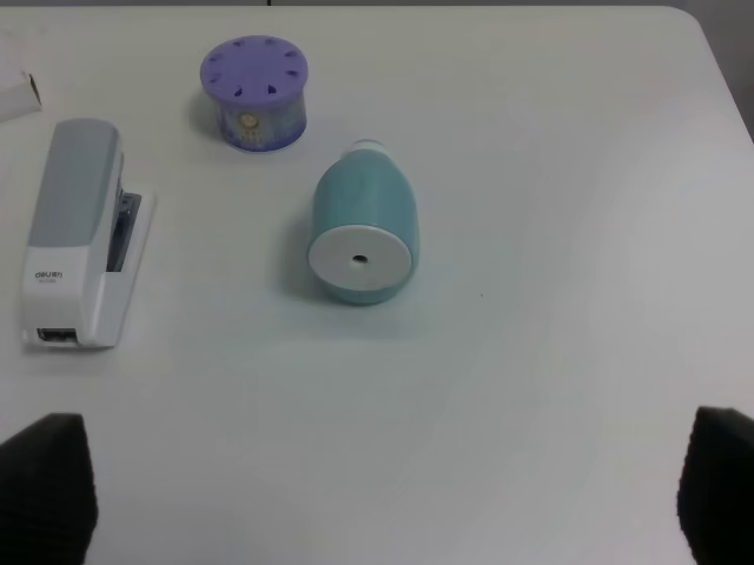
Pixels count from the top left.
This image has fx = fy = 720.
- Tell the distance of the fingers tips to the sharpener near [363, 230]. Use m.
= 0.275
